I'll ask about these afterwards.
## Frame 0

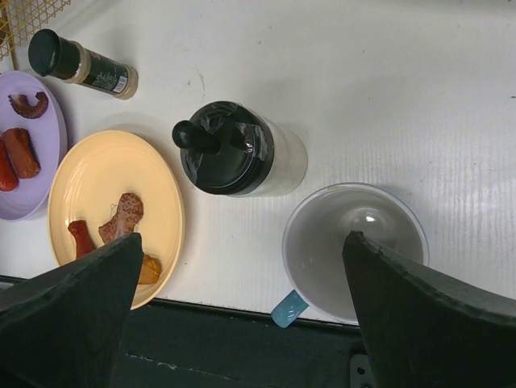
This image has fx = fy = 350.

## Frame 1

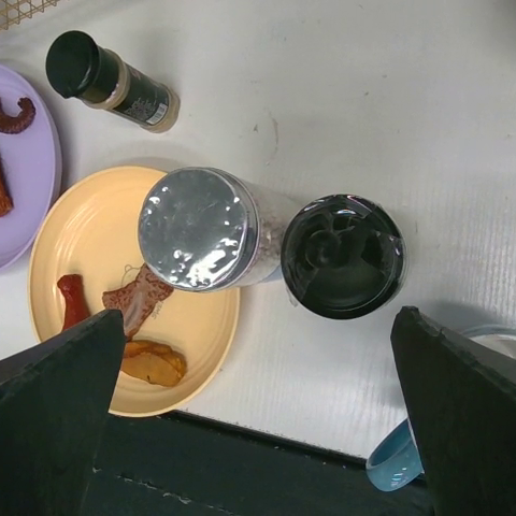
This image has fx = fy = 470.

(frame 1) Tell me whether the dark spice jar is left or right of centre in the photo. left
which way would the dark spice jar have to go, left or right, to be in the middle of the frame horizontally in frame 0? right
